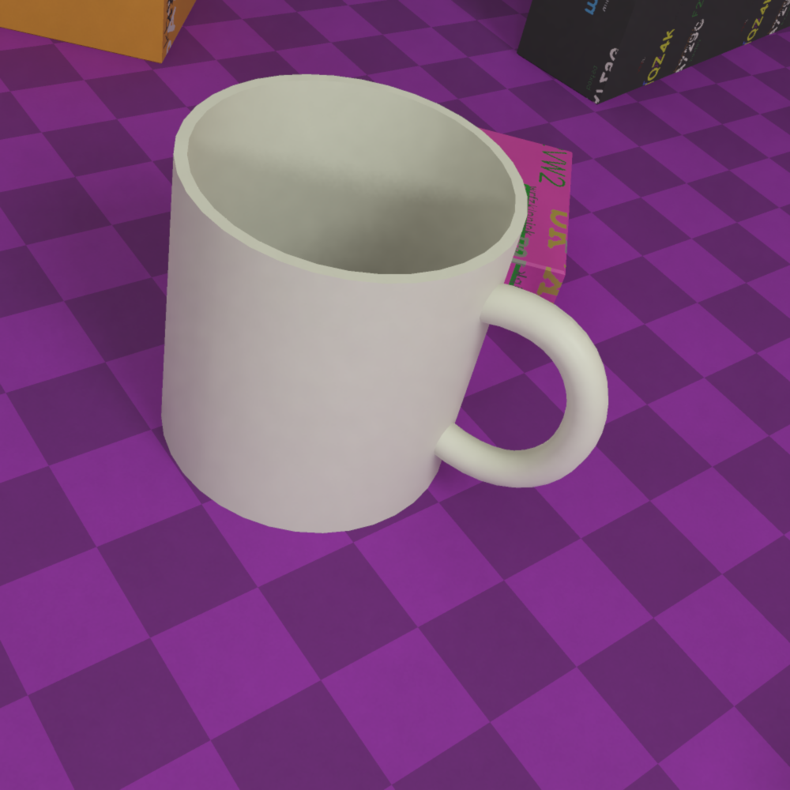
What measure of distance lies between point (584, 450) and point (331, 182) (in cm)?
10.6

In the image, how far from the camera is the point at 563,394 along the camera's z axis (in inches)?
12.94

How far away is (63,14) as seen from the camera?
0.410 metres

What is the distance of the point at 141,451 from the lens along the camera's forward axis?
0.279m

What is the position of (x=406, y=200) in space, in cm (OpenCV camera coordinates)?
(0.3, -5.5, 28.6)

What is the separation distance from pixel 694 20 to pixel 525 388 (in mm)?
262

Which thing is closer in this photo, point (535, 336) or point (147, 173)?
point (535, 336)

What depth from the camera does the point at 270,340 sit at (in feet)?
0.737

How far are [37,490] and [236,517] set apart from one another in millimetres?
52

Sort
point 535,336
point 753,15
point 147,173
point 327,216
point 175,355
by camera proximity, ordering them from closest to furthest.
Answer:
1. point 535,336
2. point 175,355
3. point 327,216
4. point 147,173
5. point 753,15

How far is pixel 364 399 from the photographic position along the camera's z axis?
23.6cm

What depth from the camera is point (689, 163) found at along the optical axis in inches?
17.75

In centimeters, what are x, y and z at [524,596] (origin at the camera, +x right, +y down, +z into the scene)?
(3.4, 5.4, 27.0)

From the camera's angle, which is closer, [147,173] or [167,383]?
[167,383]

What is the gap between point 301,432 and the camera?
0.797 feet

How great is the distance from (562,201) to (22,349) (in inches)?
7.40

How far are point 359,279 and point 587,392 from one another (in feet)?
0.205

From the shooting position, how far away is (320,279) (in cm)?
21.0

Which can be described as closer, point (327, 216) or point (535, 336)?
point (535, 336)

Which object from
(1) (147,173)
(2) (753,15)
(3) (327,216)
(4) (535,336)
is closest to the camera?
(4) (535,336)

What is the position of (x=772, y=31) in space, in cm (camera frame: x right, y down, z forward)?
(21.2, -20.4, 56.9)

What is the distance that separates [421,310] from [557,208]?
152mm

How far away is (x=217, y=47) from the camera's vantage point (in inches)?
17.36
